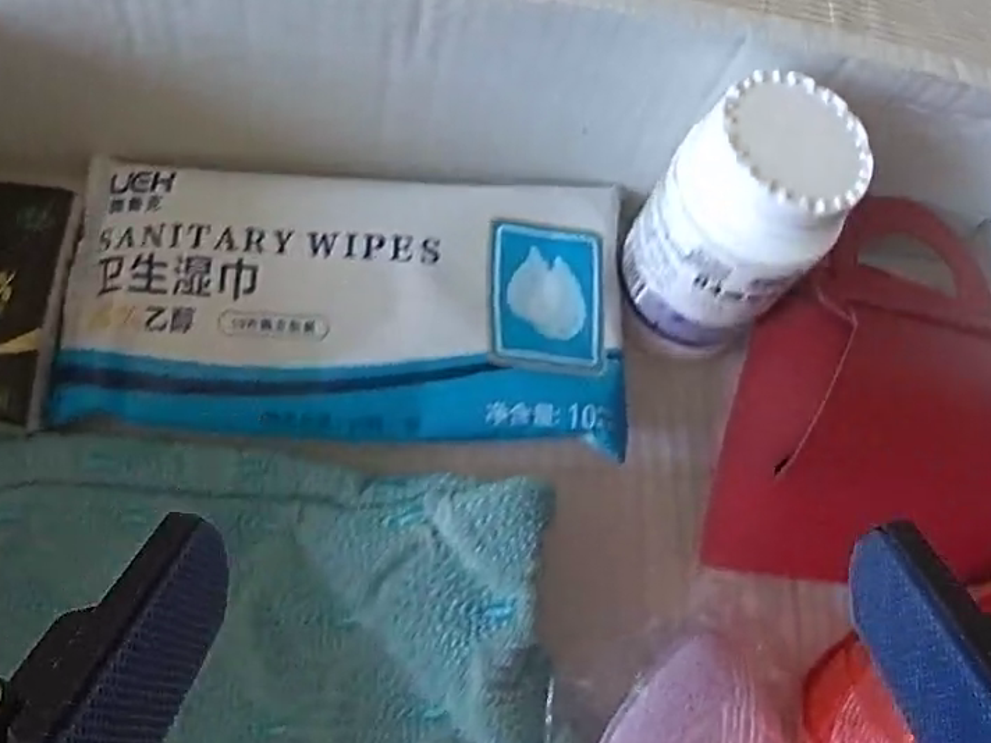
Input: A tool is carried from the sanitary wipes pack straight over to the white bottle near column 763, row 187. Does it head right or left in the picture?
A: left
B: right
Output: B
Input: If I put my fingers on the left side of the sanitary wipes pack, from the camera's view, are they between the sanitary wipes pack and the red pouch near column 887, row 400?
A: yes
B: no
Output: B
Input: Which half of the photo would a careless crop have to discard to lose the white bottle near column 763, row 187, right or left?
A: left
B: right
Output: B
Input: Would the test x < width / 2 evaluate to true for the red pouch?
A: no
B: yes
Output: A
